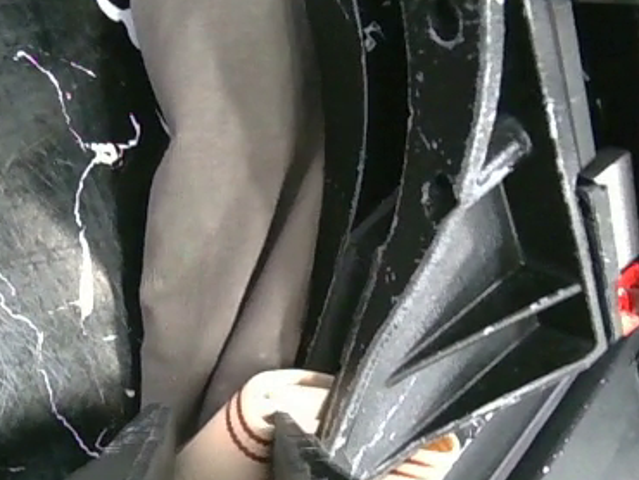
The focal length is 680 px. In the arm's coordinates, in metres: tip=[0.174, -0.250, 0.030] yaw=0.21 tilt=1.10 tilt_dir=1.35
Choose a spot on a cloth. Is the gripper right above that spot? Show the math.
Cloth: pixel (218, 9)
Going straight down, the gripper lands at: (223, 430)
Error right in the picture ≈ -0.003 m
Error up in the picture ≈ 0.096 m
Picture right, in the arm's axes = (cos(yaw), sin(yaw)) = (cos(0.21), sin(0.21)) = (0.978, 0.208)
Picture up, in the arm's axes = (-sin(yaw), cos(yaw)) = (-0.208, 0.978)
Move = error right × picture right + error up × picture up = -0.003 × (0.978, 0.208) + 0.096 × (-0.208, 0.978) = (-0.023, 0.093) m
New position = tip + move = (0.174, -0.250) + (-0.023, 0.093) = (0.151, -0.157) m
Distance to move = √((-0.023)² + 0.093²) = 0.096 m
Lined up (within 0.02 m)? 0.096 ≥ 0.02, so no
